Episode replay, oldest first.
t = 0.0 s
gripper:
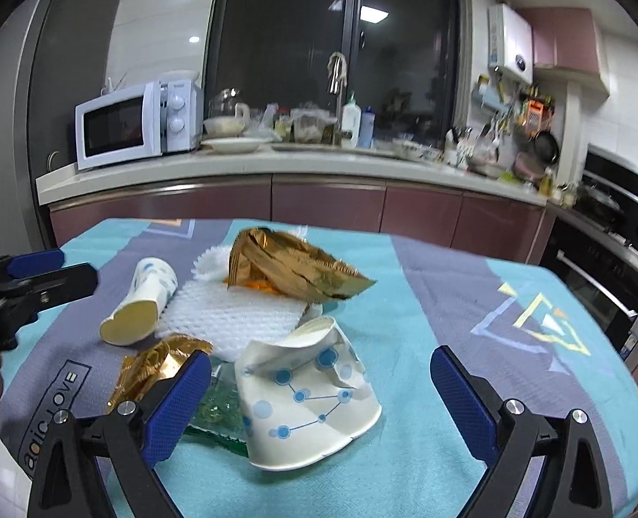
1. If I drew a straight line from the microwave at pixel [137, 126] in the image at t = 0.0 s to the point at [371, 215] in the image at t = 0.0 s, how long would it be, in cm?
Around 80.3 centimeters.
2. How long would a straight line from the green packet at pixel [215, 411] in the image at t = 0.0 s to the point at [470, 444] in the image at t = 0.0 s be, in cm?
Around 14.0 centimeters.
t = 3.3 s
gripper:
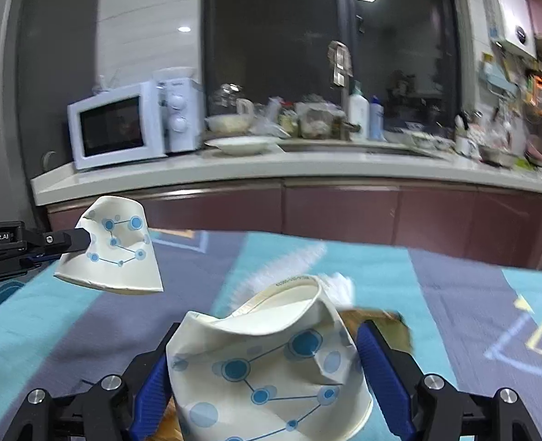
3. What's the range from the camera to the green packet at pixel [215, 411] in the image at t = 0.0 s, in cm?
Around 13.7 centimeters.
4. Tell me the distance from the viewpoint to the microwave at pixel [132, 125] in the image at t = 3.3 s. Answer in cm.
Around 78.0 centimeters.
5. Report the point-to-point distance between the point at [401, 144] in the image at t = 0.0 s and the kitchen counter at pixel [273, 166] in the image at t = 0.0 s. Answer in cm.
Around 84.4 centimeters.
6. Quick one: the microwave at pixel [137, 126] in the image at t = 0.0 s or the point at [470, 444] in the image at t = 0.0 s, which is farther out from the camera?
The microwave at pixel [137, 126] in the image at t = 0.0 s.
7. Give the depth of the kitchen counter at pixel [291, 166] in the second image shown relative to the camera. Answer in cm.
Around 71.1 centimeters.
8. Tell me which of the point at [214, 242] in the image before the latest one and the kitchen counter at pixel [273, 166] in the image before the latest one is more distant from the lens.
The kitchen counter at pixel [273, 166] in the image before the latest one.
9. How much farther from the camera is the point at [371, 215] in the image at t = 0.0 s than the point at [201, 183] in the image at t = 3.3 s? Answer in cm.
11.0 centimeters.
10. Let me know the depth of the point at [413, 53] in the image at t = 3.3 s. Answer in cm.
Around 128.6 centimeters.
